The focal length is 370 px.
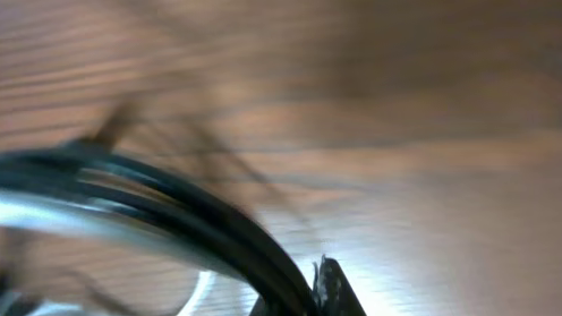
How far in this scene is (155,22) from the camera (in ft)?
0.675

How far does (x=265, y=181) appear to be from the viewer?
0.194 m

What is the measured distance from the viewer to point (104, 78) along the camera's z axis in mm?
213

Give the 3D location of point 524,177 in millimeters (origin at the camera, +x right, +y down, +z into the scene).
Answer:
(115, 9, 167)

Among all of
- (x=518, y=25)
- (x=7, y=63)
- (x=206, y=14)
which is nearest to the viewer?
(x=518, y=25)

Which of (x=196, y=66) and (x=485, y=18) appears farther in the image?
(x=196, y=66)

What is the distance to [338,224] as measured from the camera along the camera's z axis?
0.186 m

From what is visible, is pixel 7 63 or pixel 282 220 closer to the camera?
pixel 282 220

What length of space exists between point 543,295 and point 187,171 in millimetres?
188

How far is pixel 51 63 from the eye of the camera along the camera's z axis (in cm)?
22.0

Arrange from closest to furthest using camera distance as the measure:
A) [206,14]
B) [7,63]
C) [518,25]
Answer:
[518,25] → [206,14] → [7,63]

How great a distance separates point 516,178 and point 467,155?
0.081 feet

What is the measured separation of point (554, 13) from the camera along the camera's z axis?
0.164m

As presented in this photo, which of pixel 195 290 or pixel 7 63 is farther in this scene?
pixel 7 63

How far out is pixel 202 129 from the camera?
0.201 metres

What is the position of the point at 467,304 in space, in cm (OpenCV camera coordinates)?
(9.1, 7.2, 17.3)

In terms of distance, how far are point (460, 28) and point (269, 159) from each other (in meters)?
0.113

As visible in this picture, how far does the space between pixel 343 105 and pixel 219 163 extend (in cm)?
7.2

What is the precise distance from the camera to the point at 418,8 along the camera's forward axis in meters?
0.176

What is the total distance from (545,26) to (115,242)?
9.86 inches

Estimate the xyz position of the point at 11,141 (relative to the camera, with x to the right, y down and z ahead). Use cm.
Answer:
(-16.2, -1.0, 22.9)

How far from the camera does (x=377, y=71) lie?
0.181 meters

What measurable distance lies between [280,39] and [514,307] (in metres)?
0.176
